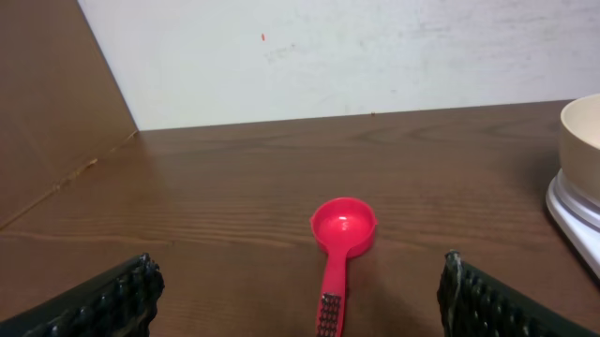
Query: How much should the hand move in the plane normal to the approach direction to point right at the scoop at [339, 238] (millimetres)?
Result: right: 39mm; down: 133mm
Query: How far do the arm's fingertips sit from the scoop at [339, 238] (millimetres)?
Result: 230mm
